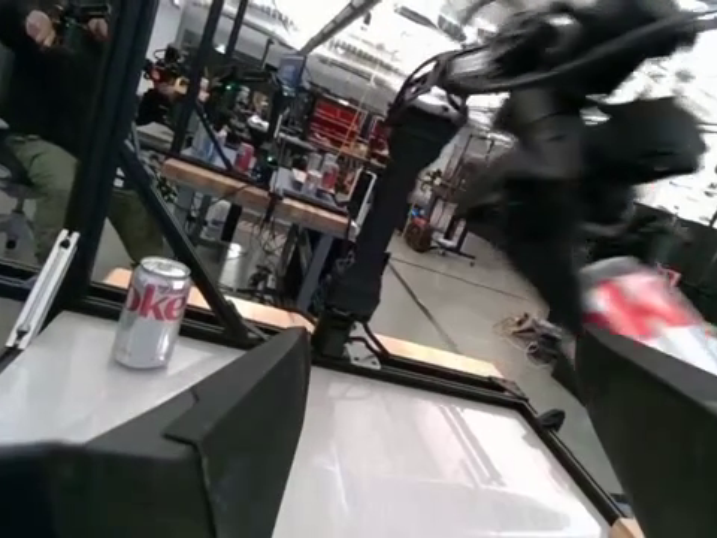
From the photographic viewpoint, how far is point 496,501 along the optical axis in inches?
22.34

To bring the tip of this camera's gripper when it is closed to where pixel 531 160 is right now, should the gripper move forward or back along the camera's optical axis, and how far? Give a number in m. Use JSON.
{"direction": "forward", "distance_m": 0.161}

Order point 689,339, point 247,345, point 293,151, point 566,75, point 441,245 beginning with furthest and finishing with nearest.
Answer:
point 441,245, point 293,151, point 247,345, point 566,75, point 689,339

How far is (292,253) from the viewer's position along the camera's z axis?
2288mm

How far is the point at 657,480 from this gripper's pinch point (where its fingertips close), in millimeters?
48

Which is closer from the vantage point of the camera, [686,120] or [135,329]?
[686,120]

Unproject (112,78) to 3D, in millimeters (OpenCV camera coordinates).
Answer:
(-281, -219, 580)

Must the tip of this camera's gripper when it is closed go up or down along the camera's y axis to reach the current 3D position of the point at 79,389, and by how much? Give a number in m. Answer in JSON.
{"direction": "down", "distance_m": 0.104}

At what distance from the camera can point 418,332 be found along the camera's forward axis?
10.473 feet

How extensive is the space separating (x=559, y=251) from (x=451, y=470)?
1.369 ft

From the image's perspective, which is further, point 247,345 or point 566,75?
point 247,345

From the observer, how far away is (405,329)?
3168 mm

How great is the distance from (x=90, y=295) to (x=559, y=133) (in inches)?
24.19

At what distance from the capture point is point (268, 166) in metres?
2.053

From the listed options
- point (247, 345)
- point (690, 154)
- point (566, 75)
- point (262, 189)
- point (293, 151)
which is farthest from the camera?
point (293, 151)

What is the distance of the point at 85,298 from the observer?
2.161ft

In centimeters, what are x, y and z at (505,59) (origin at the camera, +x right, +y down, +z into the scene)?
(11.8, -16.9, 38.3)

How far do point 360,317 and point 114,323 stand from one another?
329 mm

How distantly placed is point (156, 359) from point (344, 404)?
9.53 inches

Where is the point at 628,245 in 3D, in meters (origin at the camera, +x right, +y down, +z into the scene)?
(0.183, -0.016, 0.318)

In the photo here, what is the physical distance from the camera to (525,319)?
4287mm

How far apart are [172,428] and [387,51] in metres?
4.648

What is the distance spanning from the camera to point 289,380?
9.6 centimetres

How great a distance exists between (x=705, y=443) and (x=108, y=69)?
2.176ft

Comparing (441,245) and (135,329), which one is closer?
(135,329)

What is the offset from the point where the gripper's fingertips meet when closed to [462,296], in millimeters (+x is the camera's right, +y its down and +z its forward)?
(946, 236, 4354)

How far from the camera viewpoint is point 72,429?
0.460 meters
